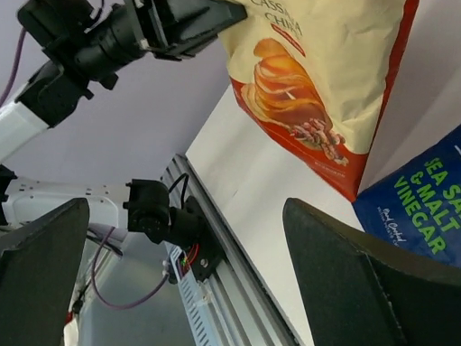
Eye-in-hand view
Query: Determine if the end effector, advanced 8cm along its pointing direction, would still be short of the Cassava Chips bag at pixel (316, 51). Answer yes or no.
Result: Yes.
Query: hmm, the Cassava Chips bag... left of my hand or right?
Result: right
